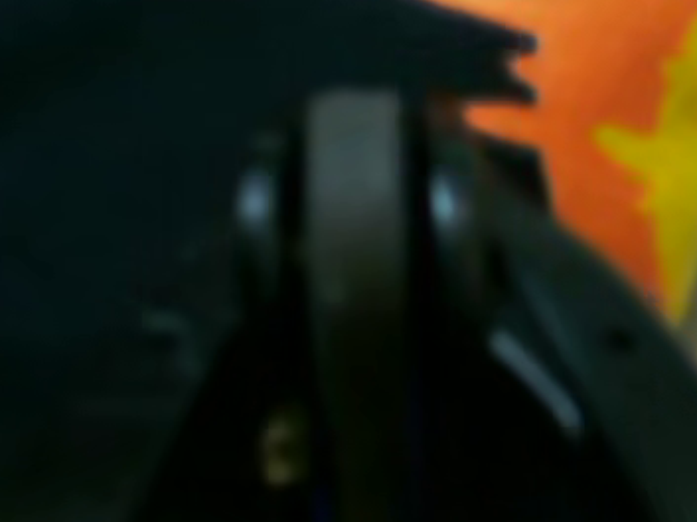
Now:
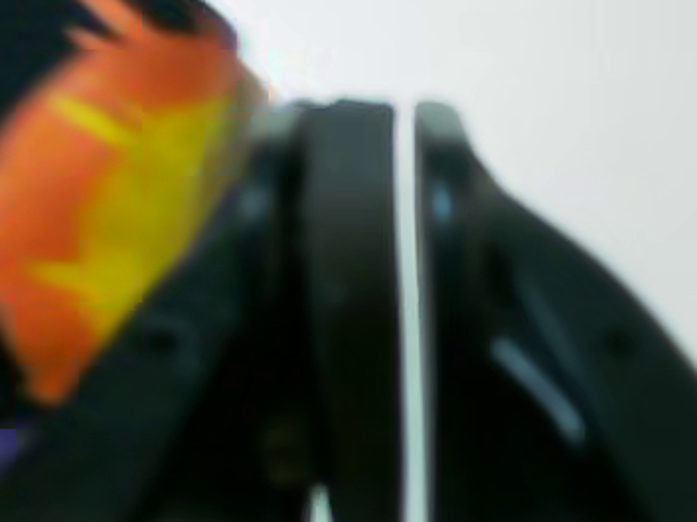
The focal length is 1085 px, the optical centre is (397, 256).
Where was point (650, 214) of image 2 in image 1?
out of view
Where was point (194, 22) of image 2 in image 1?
out of view
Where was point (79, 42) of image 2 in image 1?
out of view
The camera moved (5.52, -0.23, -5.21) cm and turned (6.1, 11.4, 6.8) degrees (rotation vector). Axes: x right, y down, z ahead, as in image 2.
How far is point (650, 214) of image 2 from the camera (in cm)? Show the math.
Match in image 1: out of view, so can't triangulate
Depth by eye: about 23.2 cm
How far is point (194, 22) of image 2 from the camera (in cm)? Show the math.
Match in image 1: out of view, so can't triangulate
Depth by eye: about 20.1 cm
